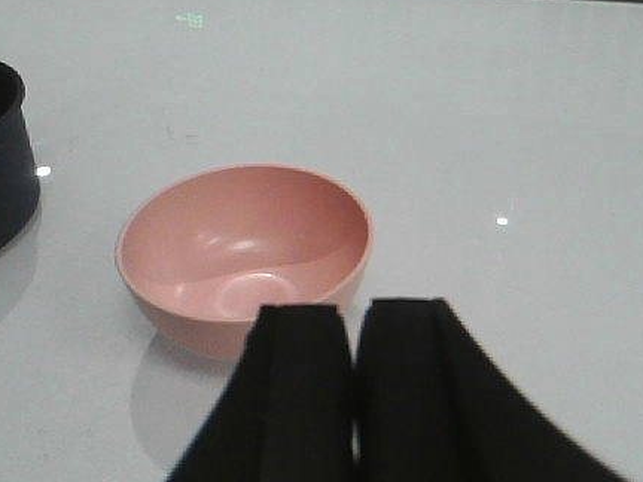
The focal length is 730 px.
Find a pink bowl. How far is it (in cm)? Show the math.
Pixel: (237, 240)
Opposite edges: (137, 300), (359, 203)
Size in the image = √((359 - 137)² + (300 - 203)²) = 242 px
Physical size ≈ 13.2 cm
Depth = focal length · physical size / size in the image = 730 · 13.2 / 242 = 39.8 cm
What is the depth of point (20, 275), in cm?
44.6
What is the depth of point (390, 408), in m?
0.093
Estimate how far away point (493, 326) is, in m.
0.408
